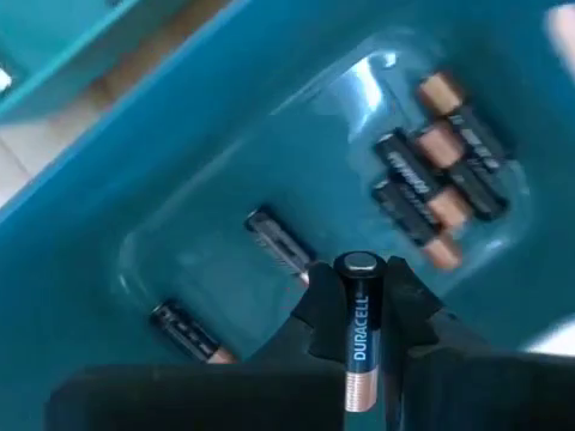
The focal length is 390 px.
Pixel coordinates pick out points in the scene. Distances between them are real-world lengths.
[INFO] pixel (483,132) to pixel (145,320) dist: 6.5 in
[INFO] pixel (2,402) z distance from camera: 4.7 in
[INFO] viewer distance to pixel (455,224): 6.1 in
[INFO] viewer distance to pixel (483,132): 5.8 in
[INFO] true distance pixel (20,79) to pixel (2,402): 4.9 in
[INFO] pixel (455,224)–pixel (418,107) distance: 2.0 in
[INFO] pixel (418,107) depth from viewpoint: 6.1 in
